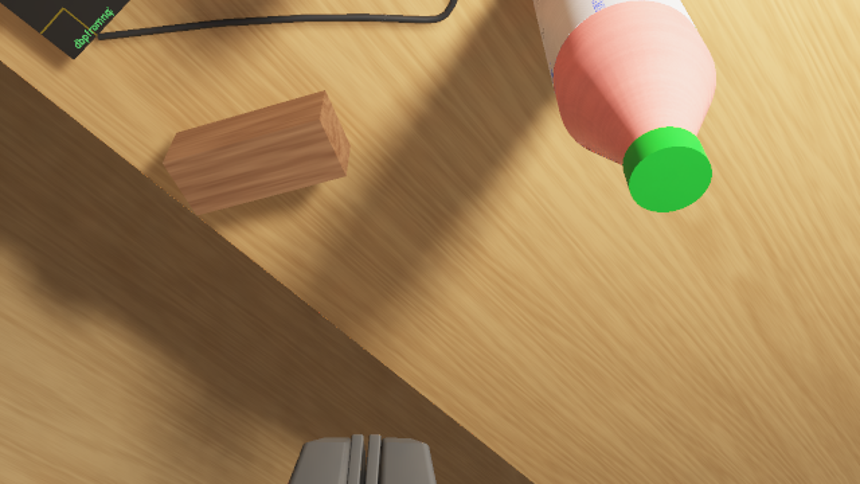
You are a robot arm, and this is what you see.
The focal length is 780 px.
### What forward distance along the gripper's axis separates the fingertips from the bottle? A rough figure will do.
The bottle is 20 centimetres ahead.

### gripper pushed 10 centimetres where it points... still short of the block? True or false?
True.

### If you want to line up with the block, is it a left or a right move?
Left, no doubt.

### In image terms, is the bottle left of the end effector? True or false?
False.

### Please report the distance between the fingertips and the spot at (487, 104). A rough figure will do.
About 41 centimetres straight-line.

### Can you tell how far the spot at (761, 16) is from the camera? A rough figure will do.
46 centimetres or so.

